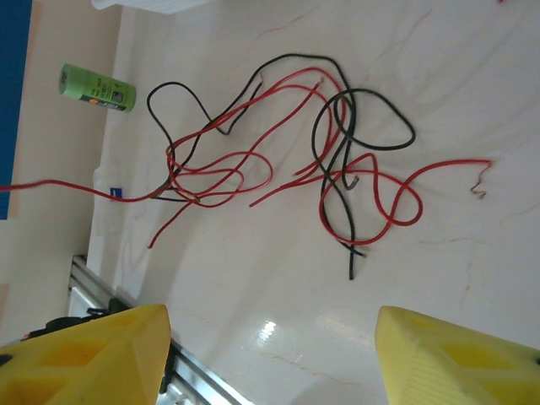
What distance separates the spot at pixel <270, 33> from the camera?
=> 0.373 m
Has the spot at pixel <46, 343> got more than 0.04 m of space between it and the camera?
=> yes
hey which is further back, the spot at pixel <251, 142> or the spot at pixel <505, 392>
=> the spot at pixel <251, 142>
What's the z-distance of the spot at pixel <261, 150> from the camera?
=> 0.372 m
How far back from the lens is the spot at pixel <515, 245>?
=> 0.216 m
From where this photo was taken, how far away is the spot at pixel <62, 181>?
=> 0.682 m
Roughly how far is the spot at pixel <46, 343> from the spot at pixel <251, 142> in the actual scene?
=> 0.331 m
